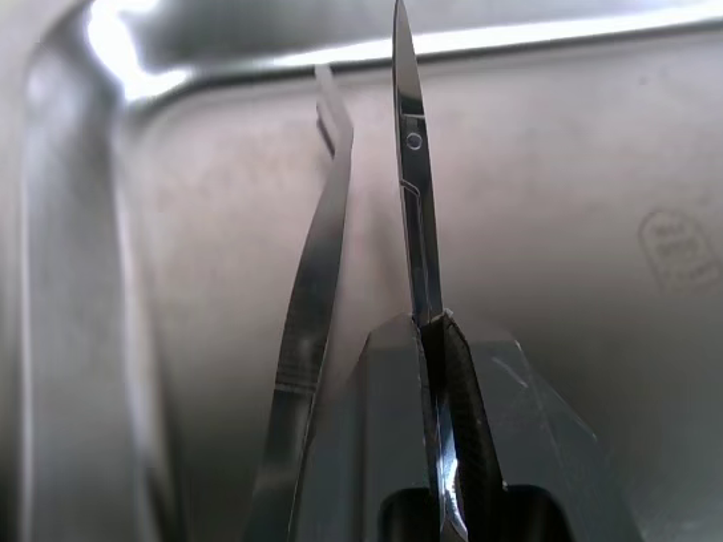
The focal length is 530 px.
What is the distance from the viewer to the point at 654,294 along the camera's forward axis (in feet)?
0.399

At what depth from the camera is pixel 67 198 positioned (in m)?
0.114

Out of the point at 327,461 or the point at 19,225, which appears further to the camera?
the point at 19,225

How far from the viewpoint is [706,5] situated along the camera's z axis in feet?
0.517

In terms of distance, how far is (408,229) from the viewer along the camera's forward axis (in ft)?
0.323

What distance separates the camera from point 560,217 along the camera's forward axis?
0.427ft

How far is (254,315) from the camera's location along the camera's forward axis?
4.49 inches

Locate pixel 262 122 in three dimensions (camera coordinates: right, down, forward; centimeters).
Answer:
(-2.6, -3.9, 14.0)

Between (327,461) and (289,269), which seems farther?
(289,269)

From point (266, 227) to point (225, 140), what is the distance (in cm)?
2.9

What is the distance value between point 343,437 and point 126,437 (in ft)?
0.168

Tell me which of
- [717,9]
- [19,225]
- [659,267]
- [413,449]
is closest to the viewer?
[413,449]

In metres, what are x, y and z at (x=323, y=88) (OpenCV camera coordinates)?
(-0.010, -0.051, 0.145)

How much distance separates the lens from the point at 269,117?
140mm

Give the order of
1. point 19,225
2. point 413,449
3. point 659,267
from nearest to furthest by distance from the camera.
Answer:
point 413,449 → point 19,225 → point 659,267

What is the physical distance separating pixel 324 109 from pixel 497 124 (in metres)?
0.048

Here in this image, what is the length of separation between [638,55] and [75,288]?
17.0 centimetres

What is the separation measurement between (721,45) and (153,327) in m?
0.190

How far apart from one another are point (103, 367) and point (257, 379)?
29 millimetres

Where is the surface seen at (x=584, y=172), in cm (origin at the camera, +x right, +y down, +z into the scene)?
(6.0, -2.7, 13.8)

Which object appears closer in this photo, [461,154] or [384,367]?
[384,367]

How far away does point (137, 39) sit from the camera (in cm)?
13.0

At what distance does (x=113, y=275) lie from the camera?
0.360 ft
